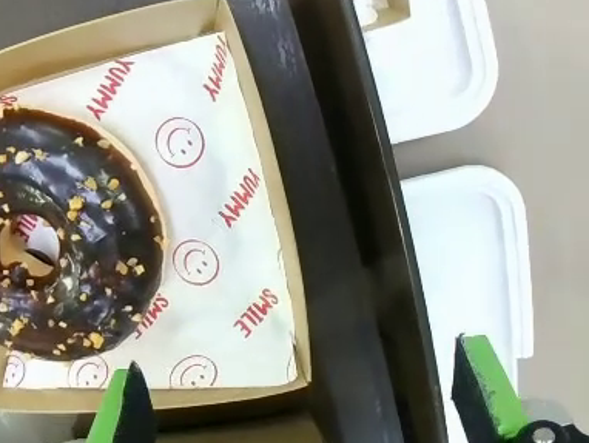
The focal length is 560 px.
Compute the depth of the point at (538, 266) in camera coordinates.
17.6in
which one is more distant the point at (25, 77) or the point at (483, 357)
the point at (25, 77)
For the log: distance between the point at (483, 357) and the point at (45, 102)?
5.7in
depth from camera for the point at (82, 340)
6.5in
